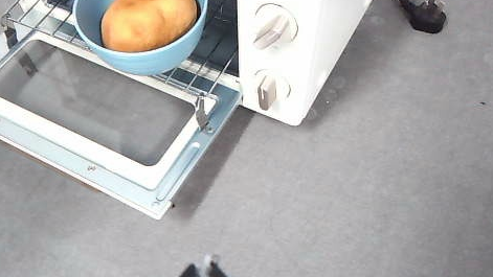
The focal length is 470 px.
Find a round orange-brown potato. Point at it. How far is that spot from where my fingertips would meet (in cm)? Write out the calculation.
Where the fingertips would meet: pixel (205, 274), depth: about 13.4 cm
Round orange-brown potato: pixel (150, 17), depth: about 40.9 cm
Ahead = object depth - fingertip depth = 40.9 - 13.4 = 27.5 cm
Right of the fingertips: about -4.8 cm
Down from the fingertips: about -17.0 cm
Straight-line distance = sqrt(ahead^2 + right^2 + down^2) = sqrt(27.5^2 + (-4.8)^2 + (-17.0)^2) = 32.7 cm
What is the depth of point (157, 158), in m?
0.512
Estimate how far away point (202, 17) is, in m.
0.408
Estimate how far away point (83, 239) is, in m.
0.472
